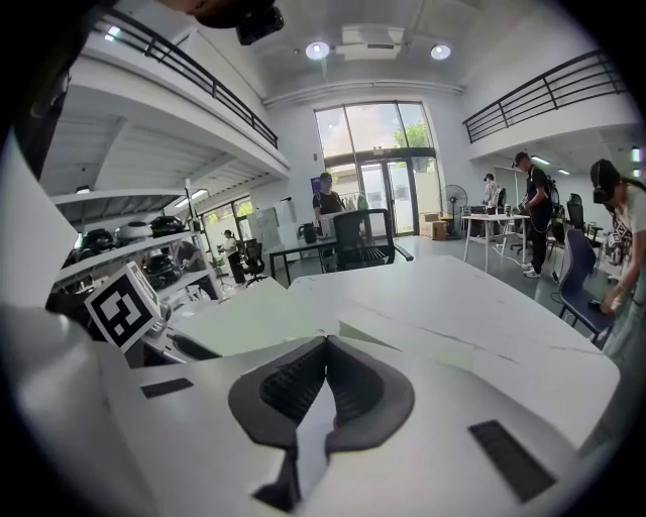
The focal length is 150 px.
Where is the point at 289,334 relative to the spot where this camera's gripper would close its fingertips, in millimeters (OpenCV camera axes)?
(-75, 114, 209)

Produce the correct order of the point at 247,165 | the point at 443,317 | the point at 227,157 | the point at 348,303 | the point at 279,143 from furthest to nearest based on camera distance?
the point at 279,143, the point at 247,165, the point at 227,157, the point at 348,303, the point at 443,317

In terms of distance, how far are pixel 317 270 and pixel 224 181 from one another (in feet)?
11.76

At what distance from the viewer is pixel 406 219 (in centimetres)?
453.0

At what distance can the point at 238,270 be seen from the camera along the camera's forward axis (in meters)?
4.07

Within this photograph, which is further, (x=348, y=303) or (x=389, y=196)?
(x=389, y=196)

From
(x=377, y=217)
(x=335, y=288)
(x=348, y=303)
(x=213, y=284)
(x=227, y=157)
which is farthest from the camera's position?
(x=227, y=157)

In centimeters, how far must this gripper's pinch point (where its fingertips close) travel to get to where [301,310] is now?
29.4

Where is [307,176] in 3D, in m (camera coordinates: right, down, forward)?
(-0.554, -2.447, 4.143)

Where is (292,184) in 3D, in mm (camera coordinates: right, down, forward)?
(-1012, -2244, 4227)

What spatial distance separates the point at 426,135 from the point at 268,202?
18.411 feet

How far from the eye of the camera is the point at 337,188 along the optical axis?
4.42 metres

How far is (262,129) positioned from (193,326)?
4.53 m

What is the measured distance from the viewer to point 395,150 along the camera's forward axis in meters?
3.93

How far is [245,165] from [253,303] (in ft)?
12.83

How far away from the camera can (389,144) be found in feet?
12.80

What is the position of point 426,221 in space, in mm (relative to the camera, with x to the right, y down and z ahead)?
(2985, -1137, 4029)

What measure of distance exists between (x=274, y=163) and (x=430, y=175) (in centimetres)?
470.5

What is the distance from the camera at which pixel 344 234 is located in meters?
1.36

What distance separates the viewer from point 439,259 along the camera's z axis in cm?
59.7

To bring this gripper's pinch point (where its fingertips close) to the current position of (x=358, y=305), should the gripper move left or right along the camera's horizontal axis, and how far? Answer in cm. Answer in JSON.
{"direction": "right", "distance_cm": 9.8}

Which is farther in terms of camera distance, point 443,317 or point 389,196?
point 389,196

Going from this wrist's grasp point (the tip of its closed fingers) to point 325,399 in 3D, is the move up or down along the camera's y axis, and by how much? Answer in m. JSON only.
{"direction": "down", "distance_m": 0.162}

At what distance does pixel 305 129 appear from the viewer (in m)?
3.74

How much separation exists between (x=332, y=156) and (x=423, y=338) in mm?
5090

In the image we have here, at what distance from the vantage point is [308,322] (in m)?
0.35

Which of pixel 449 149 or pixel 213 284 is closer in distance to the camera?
pixel 213 284
